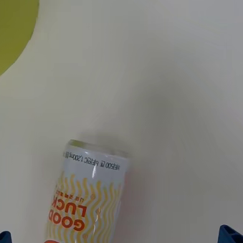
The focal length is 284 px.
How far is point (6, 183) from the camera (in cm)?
28.1
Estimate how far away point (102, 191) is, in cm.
20.1
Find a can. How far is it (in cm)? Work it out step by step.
Pixel: (81, 234)
Endpoints: (46, 227), (111, 242)
Span in the image = √((111 − 46)² + (242 − 227)²) = 67 px
True span ≈ 5.0 cm
Distance from the camera = focal length × true span ÷ span in the image = 284 × 5.0 ÷ 67 = 21.2 cm
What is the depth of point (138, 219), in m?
0.236
